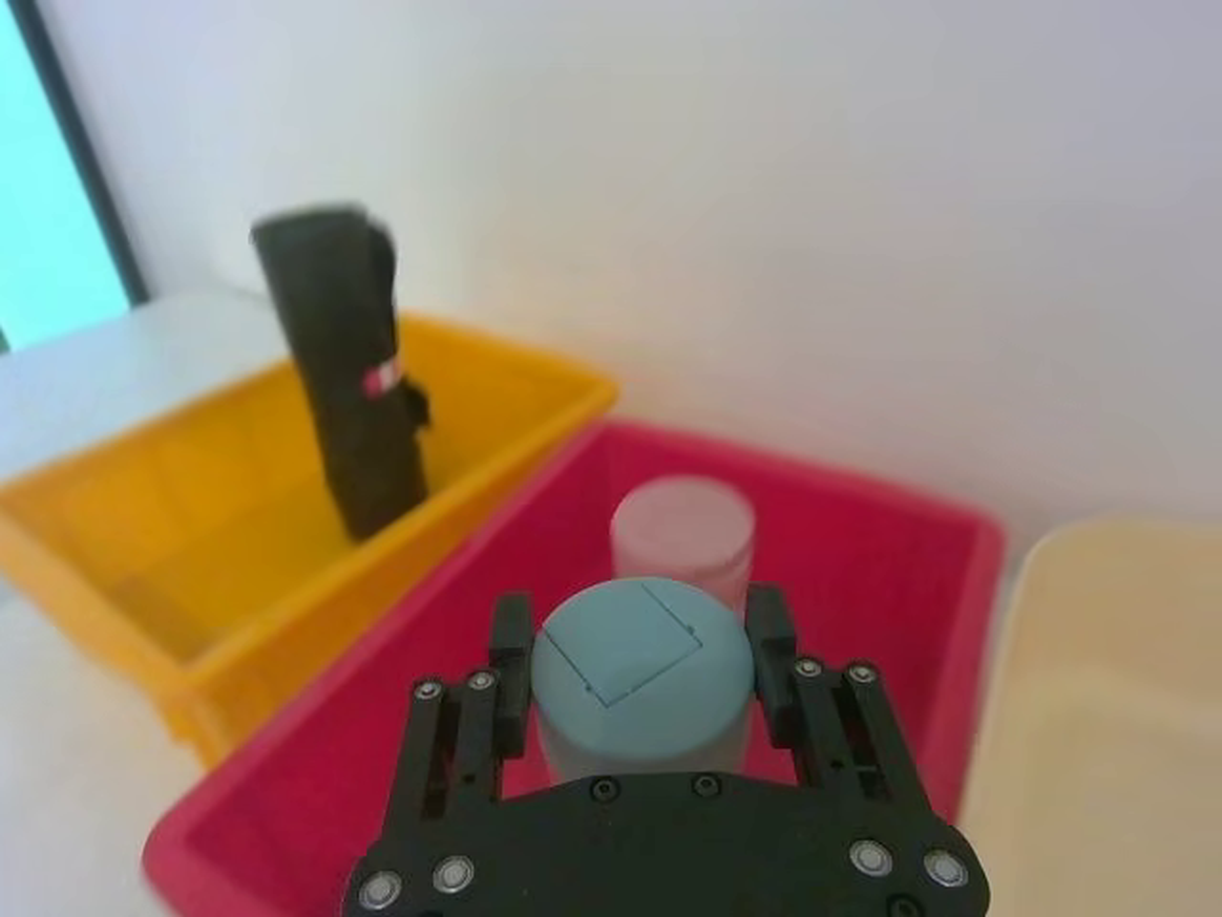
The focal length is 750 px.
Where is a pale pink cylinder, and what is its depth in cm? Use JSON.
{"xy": [680, 541], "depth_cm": 25.5}
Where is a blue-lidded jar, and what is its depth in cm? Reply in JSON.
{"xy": [634, 669], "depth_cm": 15.4}
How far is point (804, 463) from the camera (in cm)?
31.4
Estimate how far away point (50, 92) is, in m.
0.67
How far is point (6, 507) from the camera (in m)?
0.31
